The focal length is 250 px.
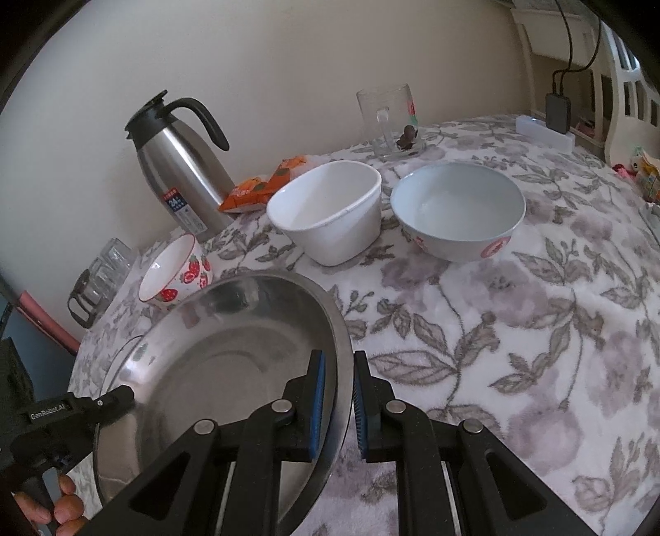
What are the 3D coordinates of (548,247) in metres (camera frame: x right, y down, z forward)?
(0.196, -0.039, 0.168)

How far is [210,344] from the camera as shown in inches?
7.65

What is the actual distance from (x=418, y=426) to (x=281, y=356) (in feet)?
0.381

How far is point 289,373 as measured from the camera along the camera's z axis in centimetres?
15.6

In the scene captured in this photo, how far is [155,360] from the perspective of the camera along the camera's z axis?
0.640 feet

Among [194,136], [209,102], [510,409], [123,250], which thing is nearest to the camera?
[510,409]

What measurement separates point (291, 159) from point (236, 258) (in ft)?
0.613

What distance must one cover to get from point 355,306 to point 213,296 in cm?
12.3

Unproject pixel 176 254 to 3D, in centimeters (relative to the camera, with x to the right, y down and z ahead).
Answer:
(-23.7, -5.4, 32.3)

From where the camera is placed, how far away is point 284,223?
0.816 feet

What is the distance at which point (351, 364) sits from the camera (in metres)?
0.109

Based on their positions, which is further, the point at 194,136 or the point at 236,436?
the point at 194,136

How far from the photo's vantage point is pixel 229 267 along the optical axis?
317mm

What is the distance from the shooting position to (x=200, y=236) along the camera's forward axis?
392 mm

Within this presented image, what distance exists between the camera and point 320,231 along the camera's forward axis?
0.199 metres

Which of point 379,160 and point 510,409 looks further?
point 379,160
